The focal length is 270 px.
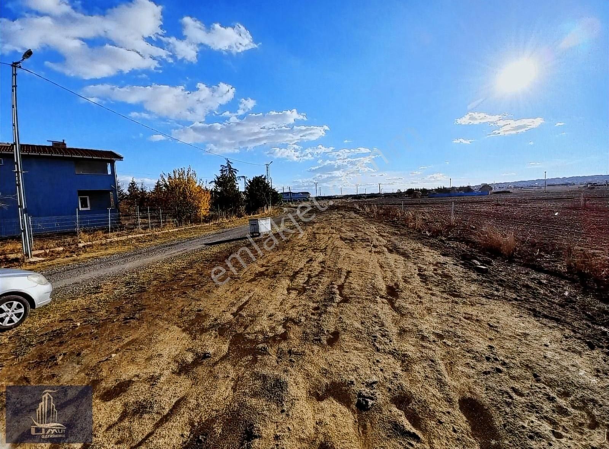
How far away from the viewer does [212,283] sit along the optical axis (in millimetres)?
6258

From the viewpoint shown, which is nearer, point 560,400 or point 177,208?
point 560,400

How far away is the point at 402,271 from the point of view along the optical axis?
6.61 meters

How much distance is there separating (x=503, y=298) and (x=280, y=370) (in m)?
4.30

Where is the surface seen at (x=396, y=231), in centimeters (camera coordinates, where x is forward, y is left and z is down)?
(1334, -453, 33)

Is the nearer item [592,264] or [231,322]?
[231,322]

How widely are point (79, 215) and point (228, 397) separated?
22.8 m

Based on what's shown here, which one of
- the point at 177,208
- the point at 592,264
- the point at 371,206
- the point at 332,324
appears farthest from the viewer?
the point at 371,206

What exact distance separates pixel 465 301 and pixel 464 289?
2.25ft

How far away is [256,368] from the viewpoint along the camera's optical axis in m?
3.05

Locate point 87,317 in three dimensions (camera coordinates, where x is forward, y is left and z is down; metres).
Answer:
(4.68, 3.76, 1.61)

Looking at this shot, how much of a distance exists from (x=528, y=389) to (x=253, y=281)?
16.5 feet

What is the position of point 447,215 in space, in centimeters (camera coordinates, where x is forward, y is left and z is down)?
(1933, -1021, -64)

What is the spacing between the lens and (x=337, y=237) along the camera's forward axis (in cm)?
1196

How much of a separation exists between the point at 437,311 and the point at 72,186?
24.5 meters

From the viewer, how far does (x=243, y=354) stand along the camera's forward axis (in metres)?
3.35

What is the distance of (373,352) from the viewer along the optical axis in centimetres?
328

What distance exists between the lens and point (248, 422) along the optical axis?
2295 millimetres

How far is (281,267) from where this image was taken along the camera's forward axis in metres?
7.45

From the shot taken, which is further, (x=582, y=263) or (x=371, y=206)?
(x=371, y=206)

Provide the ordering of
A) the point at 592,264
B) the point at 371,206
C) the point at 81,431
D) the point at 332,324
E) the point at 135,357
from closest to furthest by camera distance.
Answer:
the point at 81,431
the point at 135,357
the point at 332,324
the point at 592,264
the point at 371,206

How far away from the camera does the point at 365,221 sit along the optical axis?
60.7 feet

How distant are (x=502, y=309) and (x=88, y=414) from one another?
18.4ft
